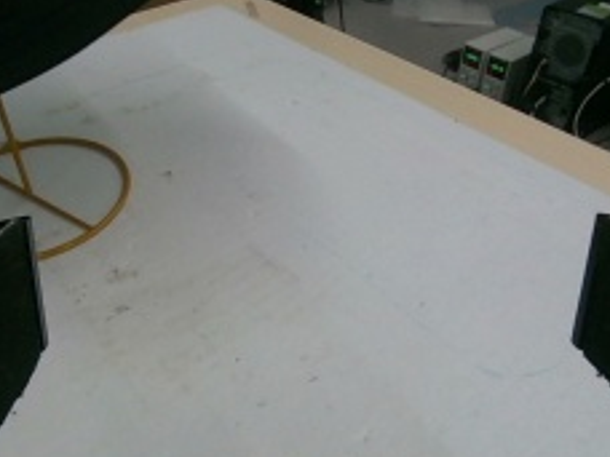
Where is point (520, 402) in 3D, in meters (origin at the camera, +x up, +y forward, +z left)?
(-0.091, 0.318, -0.111)

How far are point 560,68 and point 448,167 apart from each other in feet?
4.240

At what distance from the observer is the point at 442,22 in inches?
99.99

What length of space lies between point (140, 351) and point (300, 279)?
11.1cm

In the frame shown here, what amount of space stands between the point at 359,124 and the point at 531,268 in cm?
20.6

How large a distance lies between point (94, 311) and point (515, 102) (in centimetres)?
167.8

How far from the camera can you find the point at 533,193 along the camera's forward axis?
0.457 meters

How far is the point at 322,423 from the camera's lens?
0.304 metres

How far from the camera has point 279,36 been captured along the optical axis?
2.246ft

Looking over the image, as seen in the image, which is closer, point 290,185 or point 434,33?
point 290,185

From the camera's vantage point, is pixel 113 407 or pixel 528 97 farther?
pixel 528 97

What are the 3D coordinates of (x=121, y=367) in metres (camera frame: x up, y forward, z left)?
(-0.079, 0.324, 0.105)

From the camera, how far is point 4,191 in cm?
44.7

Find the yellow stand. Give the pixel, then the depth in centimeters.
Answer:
(28, 193), 43.8 centimeters

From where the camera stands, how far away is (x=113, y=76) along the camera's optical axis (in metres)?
0.602

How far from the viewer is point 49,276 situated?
37.5cm

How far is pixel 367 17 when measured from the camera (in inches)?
101.78

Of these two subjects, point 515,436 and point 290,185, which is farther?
point 290,185
